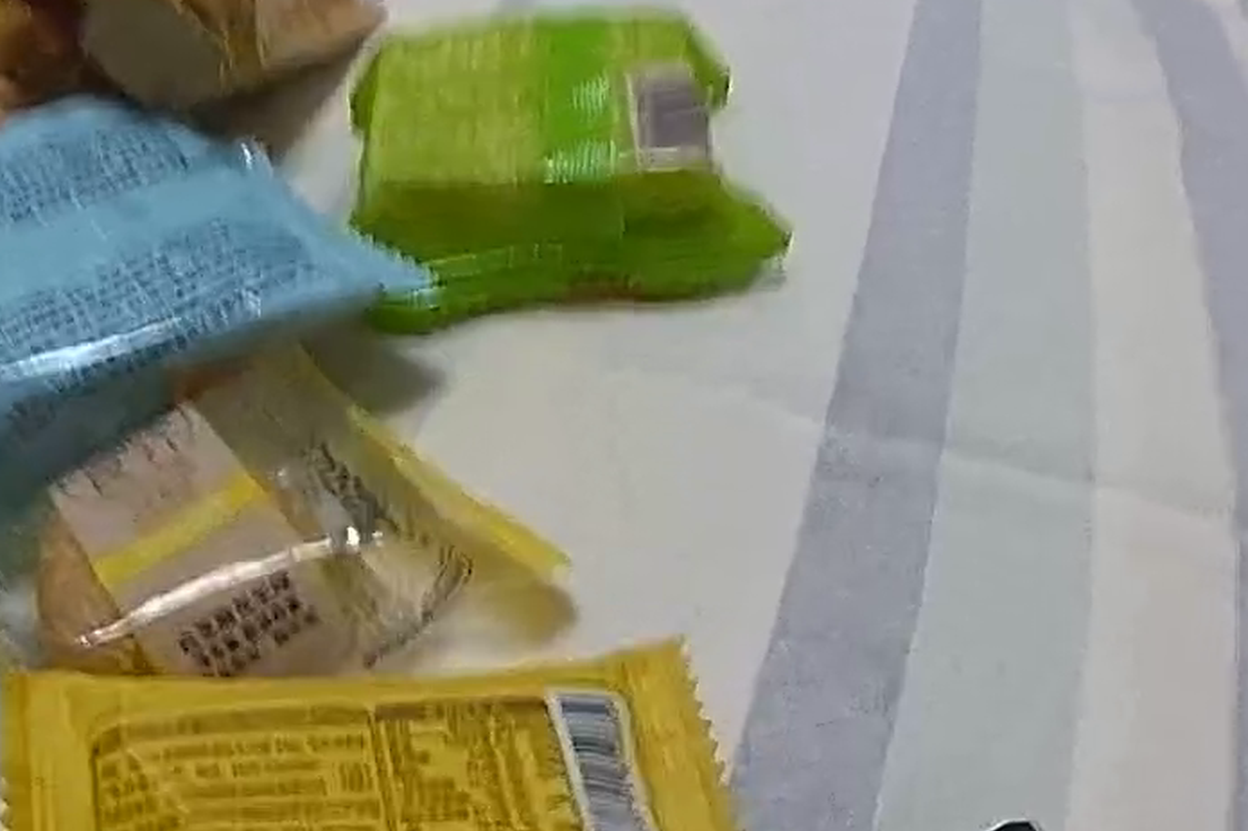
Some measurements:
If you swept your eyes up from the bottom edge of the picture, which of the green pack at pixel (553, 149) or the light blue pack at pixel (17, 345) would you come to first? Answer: The light blue pack
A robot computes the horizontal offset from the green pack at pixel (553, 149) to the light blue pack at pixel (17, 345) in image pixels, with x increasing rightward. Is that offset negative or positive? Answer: Negative
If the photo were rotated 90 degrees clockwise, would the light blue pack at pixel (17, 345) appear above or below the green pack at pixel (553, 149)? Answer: Above
